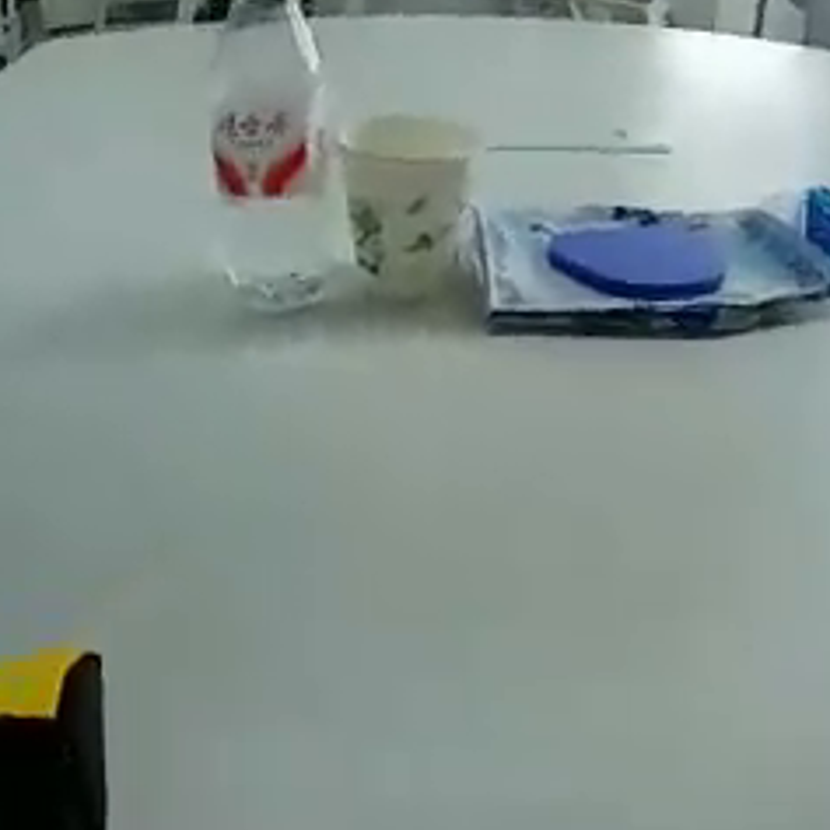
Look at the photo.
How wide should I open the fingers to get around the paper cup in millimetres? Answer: 57
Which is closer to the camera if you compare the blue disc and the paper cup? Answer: paper cup
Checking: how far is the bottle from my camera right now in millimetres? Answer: 318
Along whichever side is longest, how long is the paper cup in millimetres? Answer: 96
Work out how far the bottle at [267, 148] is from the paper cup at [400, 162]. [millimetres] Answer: 62
